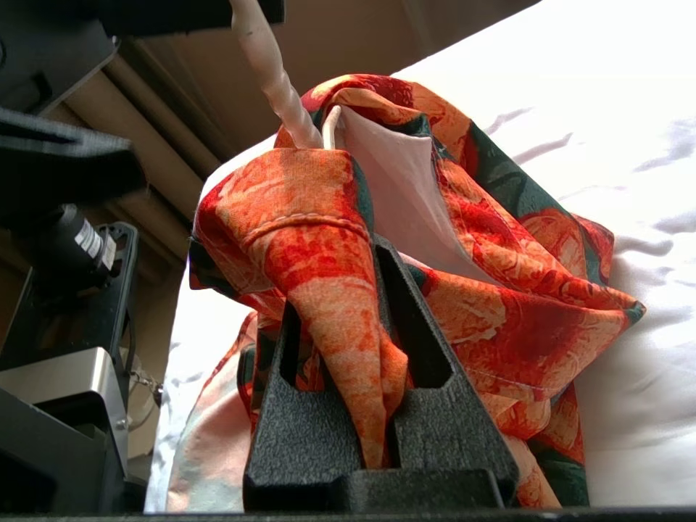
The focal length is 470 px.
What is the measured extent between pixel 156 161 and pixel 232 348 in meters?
0.99

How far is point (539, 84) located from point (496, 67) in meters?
0.06

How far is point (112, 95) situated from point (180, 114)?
0.20m

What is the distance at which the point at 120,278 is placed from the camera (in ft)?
1.82

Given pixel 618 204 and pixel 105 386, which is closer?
pixel 618 204

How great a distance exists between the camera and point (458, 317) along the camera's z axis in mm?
172

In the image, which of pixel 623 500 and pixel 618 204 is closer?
pixel 623 500

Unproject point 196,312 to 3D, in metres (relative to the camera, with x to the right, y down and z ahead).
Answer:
(-0.179, 0.060, 0.532)

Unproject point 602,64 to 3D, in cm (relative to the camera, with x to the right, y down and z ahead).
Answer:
(24.8, -19.3, 47.3)

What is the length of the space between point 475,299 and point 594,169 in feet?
1.00

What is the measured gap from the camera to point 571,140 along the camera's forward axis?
439mm

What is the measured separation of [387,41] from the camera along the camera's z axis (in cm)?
140.5

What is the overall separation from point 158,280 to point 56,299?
3.650 feet

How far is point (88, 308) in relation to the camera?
0.53 meters

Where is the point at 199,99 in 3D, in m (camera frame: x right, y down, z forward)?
(-0.432, -0.468, 1.308)

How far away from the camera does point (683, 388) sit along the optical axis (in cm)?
28.8

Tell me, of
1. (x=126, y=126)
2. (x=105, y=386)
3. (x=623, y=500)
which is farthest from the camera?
(x=126, y=126)

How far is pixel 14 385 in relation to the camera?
458 mm

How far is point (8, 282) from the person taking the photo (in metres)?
1.52

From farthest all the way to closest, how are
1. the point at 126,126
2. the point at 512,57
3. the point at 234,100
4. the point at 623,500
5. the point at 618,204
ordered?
the point at 234,100 → the point at 126,126 → the point at 512,57 → the point at 618,204 → the point at 623,500

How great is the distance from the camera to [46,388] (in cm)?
44.9

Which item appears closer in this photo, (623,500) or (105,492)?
(623,500)

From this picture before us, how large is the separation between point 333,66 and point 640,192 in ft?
3.89
